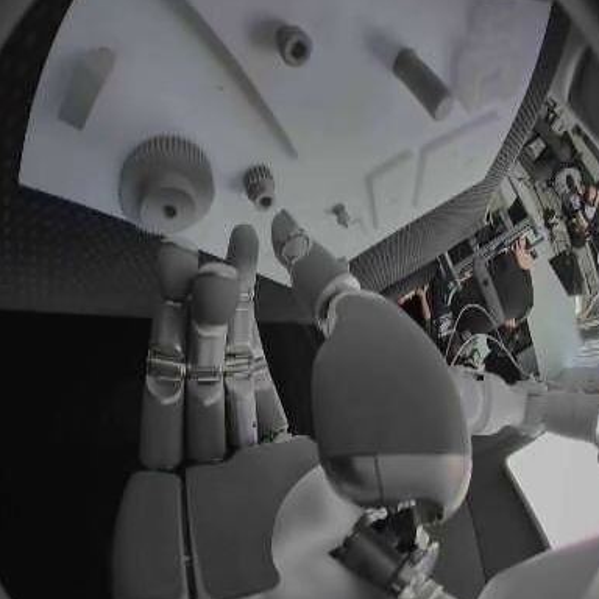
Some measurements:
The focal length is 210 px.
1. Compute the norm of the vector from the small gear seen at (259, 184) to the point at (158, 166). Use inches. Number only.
3
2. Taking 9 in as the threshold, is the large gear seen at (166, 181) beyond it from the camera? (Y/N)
N
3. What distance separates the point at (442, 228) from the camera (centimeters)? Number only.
41
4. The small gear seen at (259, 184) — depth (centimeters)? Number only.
14
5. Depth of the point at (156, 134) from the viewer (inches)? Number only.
3
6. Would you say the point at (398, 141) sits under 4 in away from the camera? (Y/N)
N
